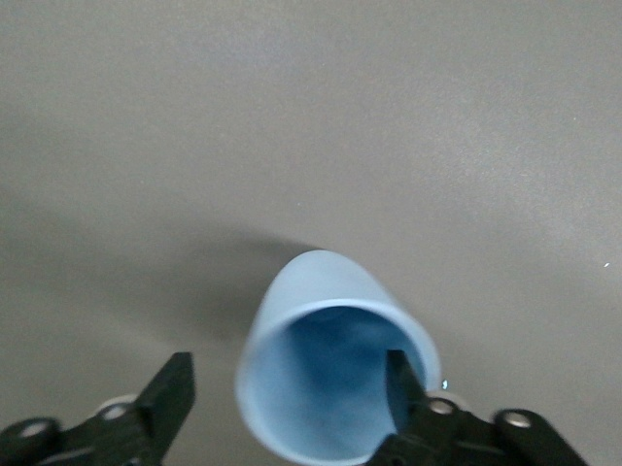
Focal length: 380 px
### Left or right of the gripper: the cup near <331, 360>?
right

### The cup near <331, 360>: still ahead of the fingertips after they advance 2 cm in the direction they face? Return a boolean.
true

